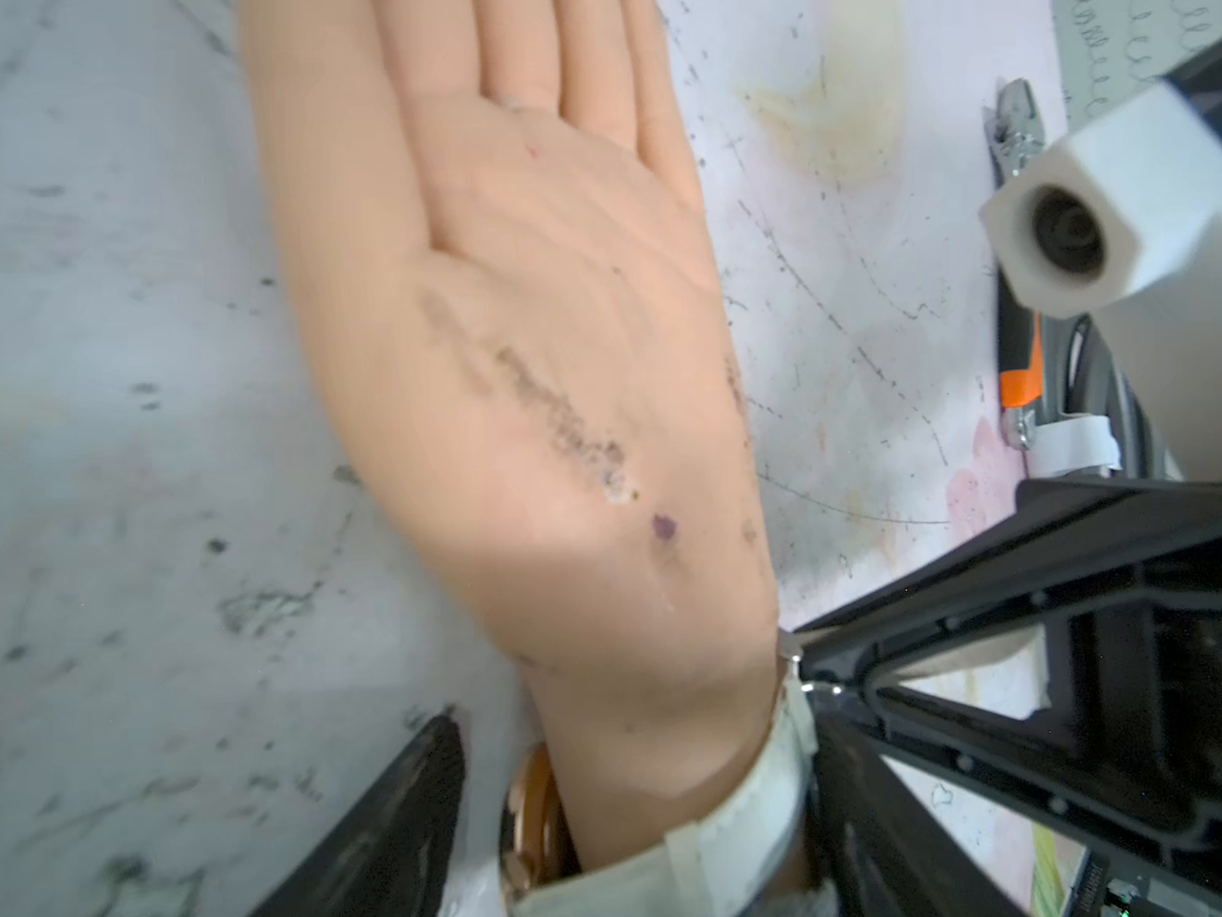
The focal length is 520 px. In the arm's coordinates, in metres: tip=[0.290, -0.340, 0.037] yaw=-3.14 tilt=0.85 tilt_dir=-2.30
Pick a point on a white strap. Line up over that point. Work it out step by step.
White strap: pixel (725, 866)
Going straight down, the gripper lands at: (574, 710)
Gap right in the picture ~ 0.002 m
Gap up in the picture ~ -0.011 m
Picture right, in the arm's axes = (cos(yaw), sin(yaw)) = (cos(-3.14), sin(-3.14)) = (-1.000, -0.002)
Picture up, in the arm's axes = (-sin(yaw), cos(yaw)) = (0.002, -1.000)
Move = gap right * picture right + gap up * picture up = 0.002 * (-1.000, -0.002) + (-0.011) * (0.002, -1.000) = (-0.002, 0.011) m
New position = tip + move = (0.290, -0.340) + (-0.002, 0.011) = (0.288, -0.329) m
Distance to move = sqrt((-0.002)**2 + 0.011**2) = 0.011 m
Lined up before moving (within 0.02 m)? 0.011 < 0.02, so yes
